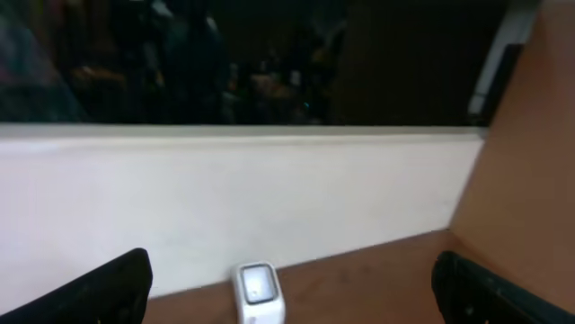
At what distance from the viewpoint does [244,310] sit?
57.9cm

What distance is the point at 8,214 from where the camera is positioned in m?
0.461

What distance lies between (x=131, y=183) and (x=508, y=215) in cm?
104.0

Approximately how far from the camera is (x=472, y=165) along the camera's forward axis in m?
0.981

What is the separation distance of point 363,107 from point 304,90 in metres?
0.191

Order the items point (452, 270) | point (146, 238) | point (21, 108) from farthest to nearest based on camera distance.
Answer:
point (146, 238) → point (21, 108) → point (452, 270)

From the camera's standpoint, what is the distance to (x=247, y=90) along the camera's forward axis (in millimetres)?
661

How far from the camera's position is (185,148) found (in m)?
0.538

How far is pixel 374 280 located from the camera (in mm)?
797

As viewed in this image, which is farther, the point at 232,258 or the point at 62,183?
the point at 232,258

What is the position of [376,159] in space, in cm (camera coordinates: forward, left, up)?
(77.3, -23.0, 0.8)

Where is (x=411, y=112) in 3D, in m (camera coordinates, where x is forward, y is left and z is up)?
(0.876, -0.365, 0.152)

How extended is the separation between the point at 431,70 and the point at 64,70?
2.872 ft

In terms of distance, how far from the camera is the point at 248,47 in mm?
629

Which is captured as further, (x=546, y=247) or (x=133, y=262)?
(x=546, y=247)

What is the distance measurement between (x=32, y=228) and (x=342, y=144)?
0.616 metres

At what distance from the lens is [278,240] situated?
742 mm
